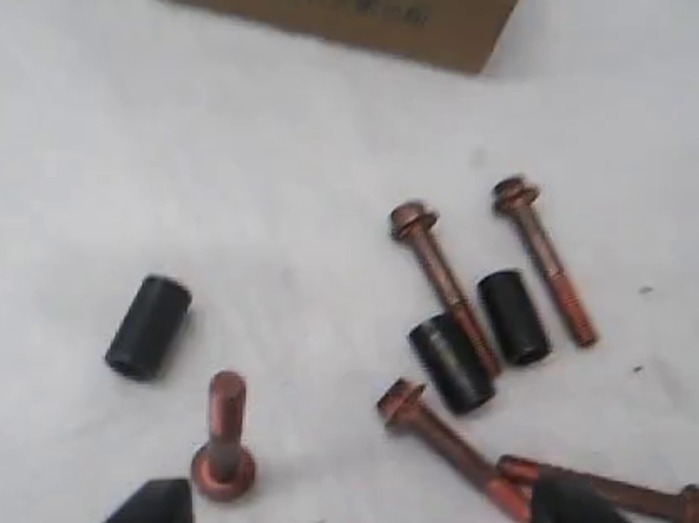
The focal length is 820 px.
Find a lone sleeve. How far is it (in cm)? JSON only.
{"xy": [149, 326], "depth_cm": 26.8}
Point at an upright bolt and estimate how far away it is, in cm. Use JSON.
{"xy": [224, 438], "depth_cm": 22.9}
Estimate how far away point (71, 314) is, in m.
0.281
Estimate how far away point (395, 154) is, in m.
0.343
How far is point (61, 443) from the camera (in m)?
0.260
